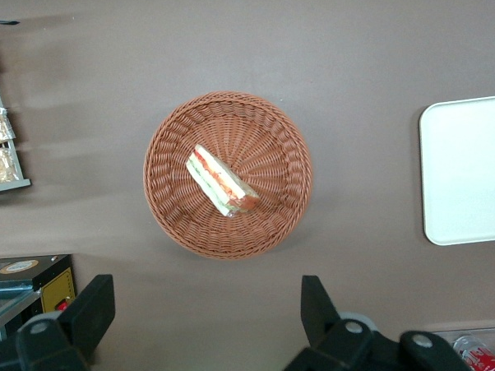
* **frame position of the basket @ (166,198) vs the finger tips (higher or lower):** higher
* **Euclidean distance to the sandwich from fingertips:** 34.8 centimeters
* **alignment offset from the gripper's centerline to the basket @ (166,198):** 11.1 centimeters left; 5.7 centimeters down
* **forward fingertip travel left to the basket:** 42.5 centimeters
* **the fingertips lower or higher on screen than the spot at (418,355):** higher
